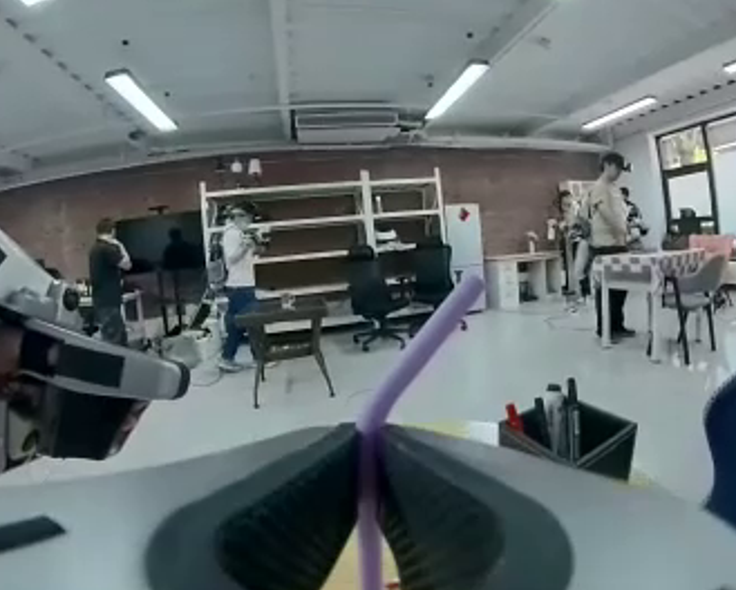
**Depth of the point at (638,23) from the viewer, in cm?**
208.5

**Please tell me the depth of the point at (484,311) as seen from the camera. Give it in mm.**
4731

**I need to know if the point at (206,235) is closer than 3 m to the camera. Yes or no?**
No

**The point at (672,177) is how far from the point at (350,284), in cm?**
542.5

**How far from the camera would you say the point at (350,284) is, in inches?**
154.3

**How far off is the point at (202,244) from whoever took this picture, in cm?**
422.3

